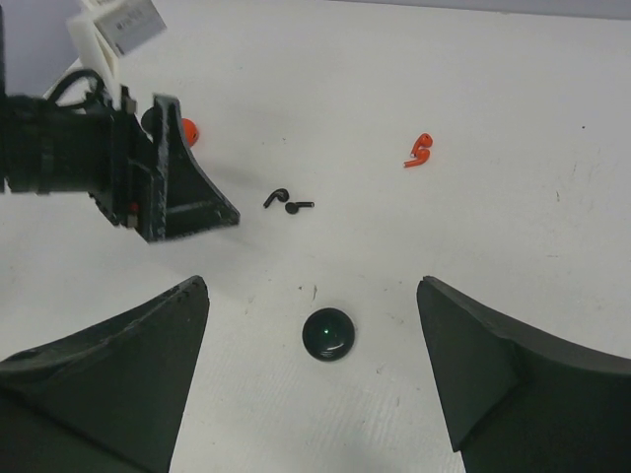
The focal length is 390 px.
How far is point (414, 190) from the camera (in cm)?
42.3
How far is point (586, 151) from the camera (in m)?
0.40
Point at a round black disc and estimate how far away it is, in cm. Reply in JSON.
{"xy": [329, 329], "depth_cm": 34.9}
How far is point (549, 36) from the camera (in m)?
0.49
